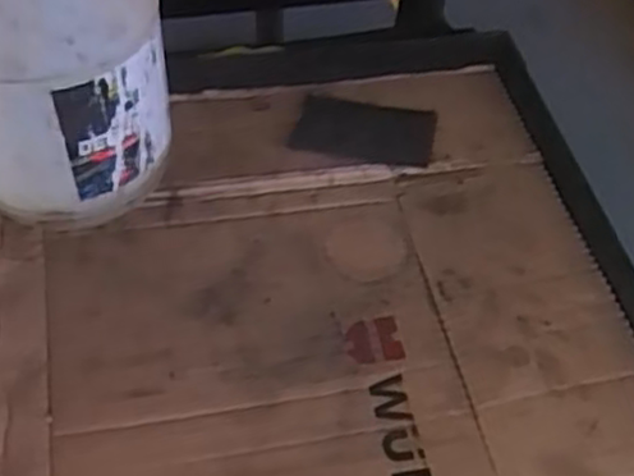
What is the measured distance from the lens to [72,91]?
508 millimetres

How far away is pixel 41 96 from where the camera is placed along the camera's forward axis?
50.7 centimetres

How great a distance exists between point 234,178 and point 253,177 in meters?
0.015

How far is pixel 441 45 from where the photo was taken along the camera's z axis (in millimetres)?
734

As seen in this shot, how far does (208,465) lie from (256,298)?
0.409 feet

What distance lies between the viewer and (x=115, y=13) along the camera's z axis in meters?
0.504

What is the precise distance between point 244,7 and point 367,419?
16.54 inches

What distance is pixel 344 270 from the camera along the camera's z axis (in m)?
0.619

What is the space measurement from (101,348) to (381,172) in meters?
0.253

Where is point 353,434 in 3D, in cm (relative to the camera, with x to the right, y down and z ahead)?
(2.3, 12.5, 53.9)

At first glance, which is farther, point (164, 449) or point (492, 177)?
point (492, 177)

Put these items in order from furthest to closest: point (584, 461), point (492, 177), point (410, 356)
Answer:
point (492, 177), point (410, 356), point (584, 461)

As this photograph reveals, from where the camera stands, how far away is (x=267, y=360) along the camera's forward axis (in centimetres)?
56.8

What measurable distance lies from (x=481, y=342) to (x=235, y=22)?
1.298ft

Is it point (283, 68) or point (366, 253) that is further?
point (283, 68)

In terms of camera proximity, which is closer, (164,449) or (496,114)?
(164,449)

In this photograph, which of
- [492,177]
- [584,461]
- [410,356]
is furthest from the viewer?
[492,177]

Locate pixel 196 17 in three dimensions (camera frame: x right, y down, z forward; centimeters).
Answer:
(-11.1, -20.3, 78.1)

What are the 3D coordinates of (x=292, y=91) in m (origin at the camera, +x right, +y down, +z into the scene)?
(-0.021, -0.124, 0.720)

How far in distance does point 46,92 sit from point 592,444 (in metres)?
0.397

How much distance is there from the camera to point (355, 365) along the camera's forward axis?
1.874 ft

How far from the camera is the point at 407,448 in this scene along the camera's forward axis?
21.10 inches

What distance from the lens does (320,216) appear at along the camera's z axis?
2.124 feet
